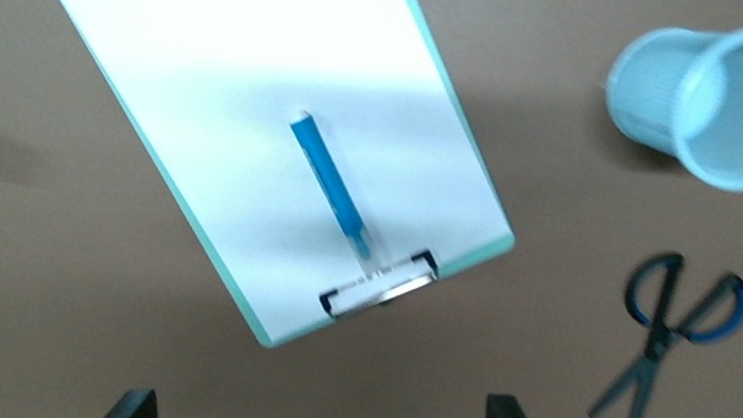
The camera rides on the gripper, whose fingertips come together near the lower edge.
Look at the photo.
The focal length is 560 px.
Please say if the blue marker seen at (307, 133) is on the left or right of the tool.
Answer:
Left.
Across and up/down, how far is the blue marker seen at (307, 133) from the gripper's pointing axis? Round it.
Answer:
Left by 3 centimeters, then up by 8 centimeters.
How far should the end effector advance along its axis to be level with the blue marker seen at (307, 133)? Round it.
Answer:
24 centimeters.
